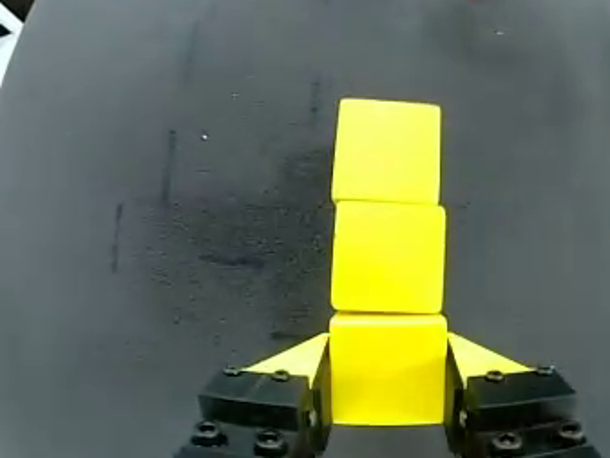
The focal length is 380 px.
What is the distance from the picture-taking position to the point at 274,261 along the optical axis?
7.90 inches

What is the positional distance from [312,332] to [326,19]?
183mm

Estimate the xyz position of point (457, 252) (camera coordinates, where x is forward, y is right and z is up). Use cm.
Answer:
(18.6, 7.8, -1.3)

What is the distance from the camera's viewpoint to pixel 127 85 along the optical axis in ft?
0.746

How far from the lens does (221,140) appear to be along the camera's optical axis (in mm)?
212

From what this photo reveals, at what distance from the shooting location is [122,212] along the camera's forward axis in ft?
0.714

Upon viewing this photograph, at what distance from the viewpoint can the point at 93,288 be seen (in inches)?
8.52

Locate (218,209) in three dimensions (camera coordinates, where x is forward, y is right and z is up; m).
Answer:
(0.208, -0.048, 0.010)

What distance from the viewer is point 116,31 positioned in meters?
0.236

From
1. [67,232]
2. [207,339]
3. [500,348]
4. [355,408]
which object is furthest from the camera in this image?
[67,232]

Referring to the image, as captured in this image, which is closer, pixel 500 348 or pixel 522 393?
pixel 522 393

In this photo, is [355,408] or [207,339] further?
[207,339]

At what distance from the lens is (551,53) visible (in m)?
0.187

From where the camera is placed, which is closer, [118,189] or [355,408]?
[355,408]

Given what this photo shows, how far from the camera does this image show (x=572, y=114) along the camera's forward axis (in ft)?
0.596

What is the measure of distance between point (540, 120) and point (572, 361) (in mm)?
145

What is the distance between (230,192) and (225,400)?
0.144 meters

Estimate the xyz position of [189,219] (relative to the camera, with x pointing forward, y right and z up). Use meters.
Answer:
(0.210, -0.066, 0.004)

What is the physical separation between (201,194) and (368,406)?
152 mm

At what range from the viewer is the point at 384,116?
0.330 ft

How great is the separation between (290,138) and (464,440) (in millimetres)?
171

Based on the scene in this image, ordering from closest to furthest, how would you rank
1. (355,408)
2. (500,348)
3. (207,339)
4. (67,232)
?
1. (355,408)
2. (500,348)
3. (207,339)
4. (67,232)

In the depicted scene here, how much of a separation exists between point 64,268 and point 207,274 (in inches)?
4.44
